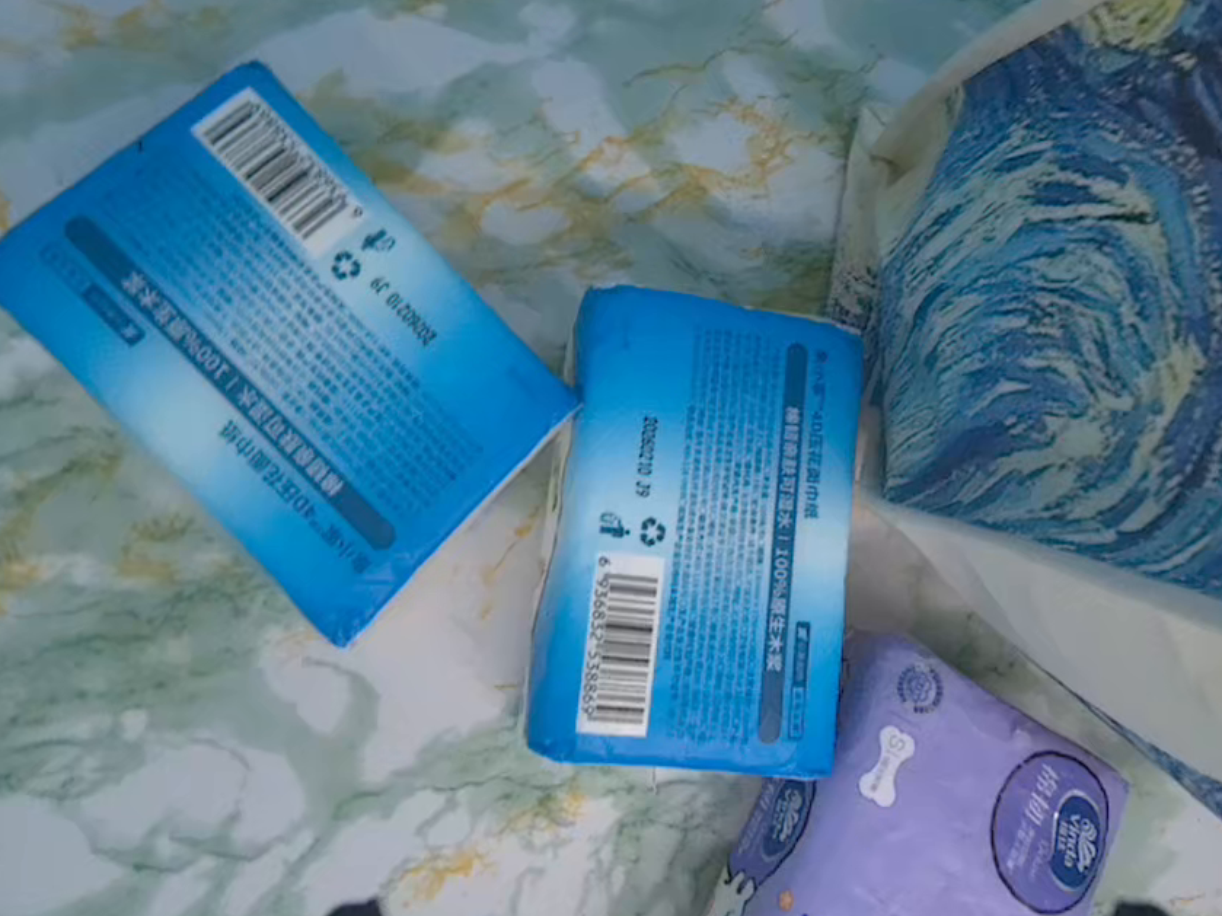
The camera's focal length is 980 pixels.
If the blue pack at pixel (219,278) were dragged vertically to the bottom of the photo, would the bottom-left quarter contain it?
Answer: yes
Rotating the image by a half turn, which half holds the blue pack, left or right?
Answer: right
